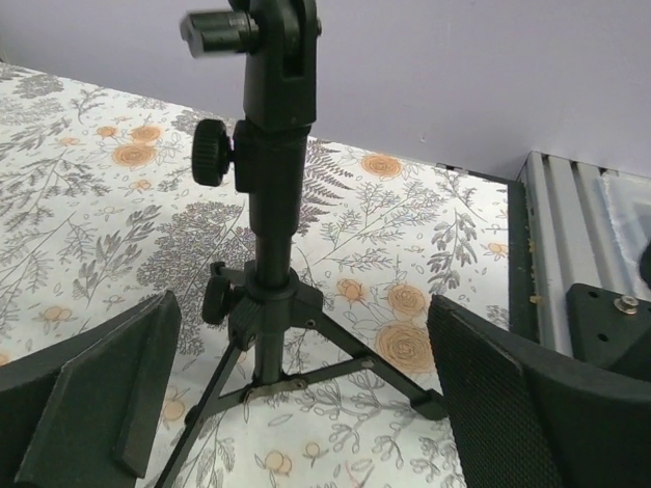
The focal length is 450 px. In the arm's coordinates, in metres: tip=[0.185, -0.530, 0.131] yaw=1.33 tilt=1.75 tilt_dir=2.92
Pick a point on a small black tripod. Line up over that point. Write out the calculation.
Small black tripod: at (269, 30)
Spot straight below the gripper: (281, 460)
Error right in the picture ≈ -0.014 m
Error up in the picture ≈ 0.020 m
Picture right, in the arm's axes = (cos(yaw), sin(yaw)) = (cos(1.33), sin(1.33)) = (0.238, 0.971)
Picture up, in the arm's axes = (-sin(yaw), cos(yaw)) = (-0.971, 0.238)
Move = error right × picture right + error up × picture up = -0.014 × (0.238, 0.971) + 0.020 × (-0.971, 0.238) = (-0.023, -0.009) m
New position = tip + move = (0.185, -0.530) + (-0.023, -0.009) = (0.162, -0.539) m
Distance to move = √((-0.023)² + (-0.009)²) = 0.025 m
Lined up already (within 0.02 m)? 0.025 ≥ 0.02, so no
